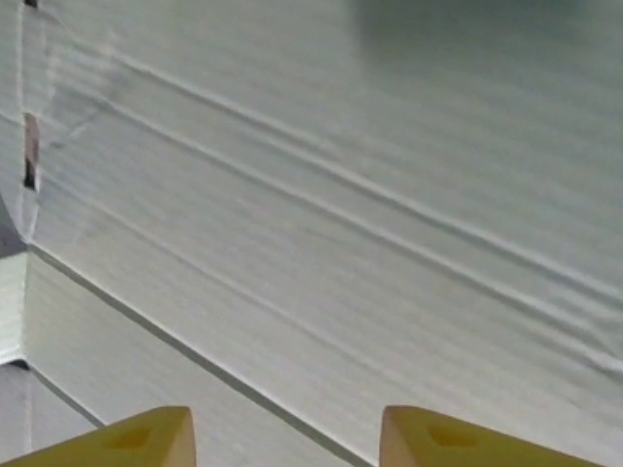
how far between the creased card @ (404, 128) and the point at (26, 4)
9.2 centimetres
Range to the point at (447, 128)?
9.7 centimetres.
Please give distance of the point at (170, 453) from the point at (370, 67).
About 6.3 centimetres apart.
